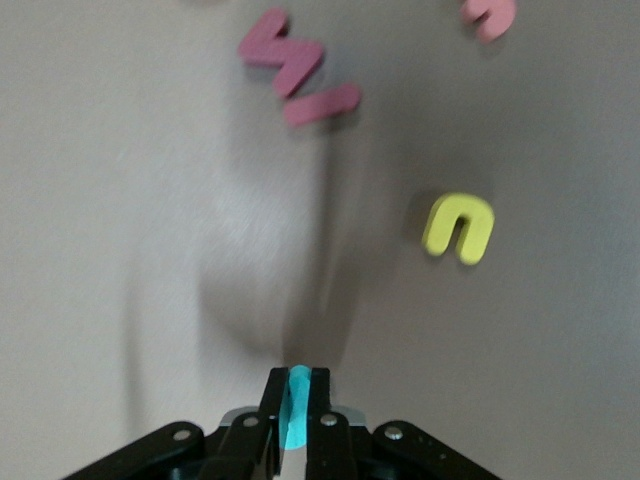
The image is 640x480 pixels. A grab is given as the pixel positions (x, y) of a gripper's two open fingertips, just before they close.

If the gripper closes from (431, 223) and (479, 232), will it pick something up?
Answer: No

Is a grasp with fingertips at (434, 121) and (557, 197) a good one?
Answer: No

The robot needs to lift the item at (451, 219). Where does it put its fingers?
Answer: [[401, 209], [510, 239]]

